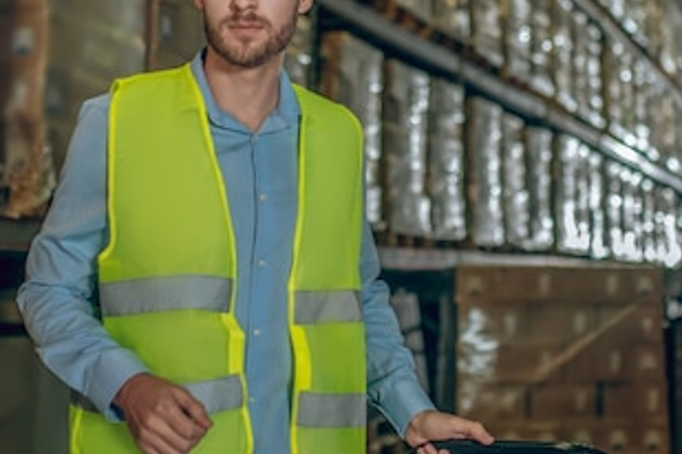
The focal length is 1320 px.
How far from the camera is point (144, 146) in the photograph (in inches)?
75.0

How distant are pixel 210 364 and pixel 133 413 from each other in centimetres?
17

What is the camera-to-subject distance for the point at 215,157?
1918 mm

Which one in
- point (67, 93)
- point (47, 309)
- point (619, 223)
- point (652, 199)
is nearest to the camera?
point (47, 309)

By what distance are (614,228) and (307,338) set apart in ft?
38.0

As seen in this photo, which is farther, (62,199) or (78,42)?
(78,42)

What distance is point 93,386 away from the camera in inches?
70.1

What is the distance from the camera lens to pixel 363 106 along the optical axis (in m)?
6.79

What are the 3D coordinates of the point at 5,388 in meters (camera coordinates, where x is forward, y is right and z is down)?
(4.97, -1.24, 0.60)

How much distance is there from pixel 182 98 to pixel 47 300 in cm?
35

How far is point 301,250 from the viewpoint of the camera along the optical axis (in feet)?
6.41

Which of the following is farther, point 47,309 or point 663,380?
point 663,380

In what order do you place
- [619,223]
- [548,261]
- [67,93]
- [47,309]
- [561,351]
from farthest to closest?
1. [619,223]
2. [548,261]
3. [561,351]
4. [67,93]
5. [47,309]

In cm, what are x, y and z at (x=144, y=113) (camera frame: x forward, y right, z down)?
(193, -29, -17)

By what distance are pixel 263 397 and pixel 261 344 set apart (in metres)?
0.08

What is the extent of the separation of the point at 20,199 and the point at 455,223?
13.2ft

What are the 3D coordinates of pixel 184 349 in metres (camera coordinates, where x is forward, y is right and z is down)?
(1.86, -0.22, 0.17)

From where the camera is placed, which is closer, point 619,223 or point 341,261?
point 341,261

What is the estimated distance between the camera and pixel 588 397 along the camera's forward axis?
6.67m

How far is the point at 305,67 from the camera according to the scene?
20.6 feet

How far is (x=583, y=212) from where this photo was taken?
1170cm

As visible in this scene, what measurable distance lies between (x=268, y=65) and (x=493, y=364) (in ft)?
15.8

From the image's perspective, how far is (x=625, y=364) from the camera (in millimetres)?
6717
